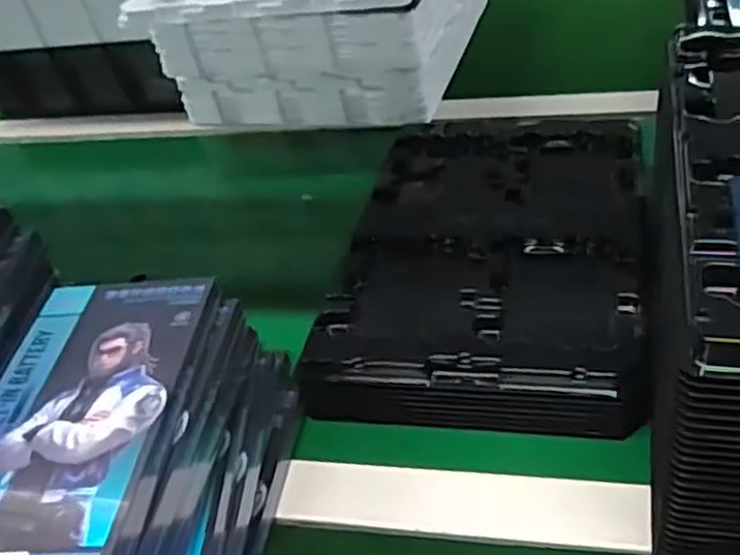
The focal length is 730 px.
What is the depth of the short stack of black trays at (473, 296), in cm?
54.6
